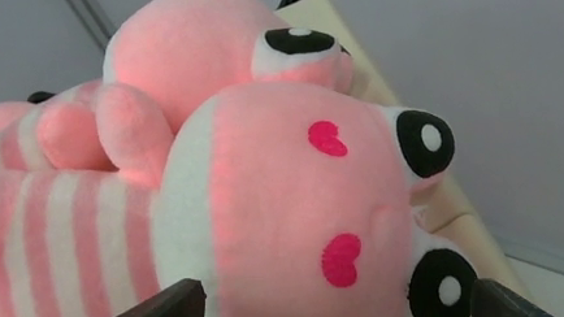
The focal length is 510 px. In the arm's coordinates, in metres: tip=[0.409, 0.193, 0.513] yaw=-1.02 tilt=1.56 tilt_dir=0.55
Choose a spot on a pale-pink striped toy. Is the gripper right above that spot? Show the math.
Pale-pink striped toy: pixel (276, 202)
Going straight down, the gripper lands at: (341, 301)
Offset right in the picture ≈ -0.015 m
Offset up in the picture ≈ 0.022 m
Picture right, in the arm's axes = (cos(yaw), sin(yaw)) = (cos(-1.02), sin(-1.02)) = (0.523, -0.852)
Picture up, in the arm's axes = (-sin(yaw), cos(yaw)) = (0.852, 0.523)
Move = offset right × picture right + offset up × picture up = -0.015 × (0.523, -0.852) + 0.022 × (0.852, 0.523) = (0.011, 0.024) m
New position = tip + move = (0.409, 0.193) + (0.011, 0.024) = (0.420, 0.217) m
Length of the move = √(0.011² + 0.024²) = 0.026 m
Lined up (within 0.02 m)? 0.026 ≥ 0.02, so no
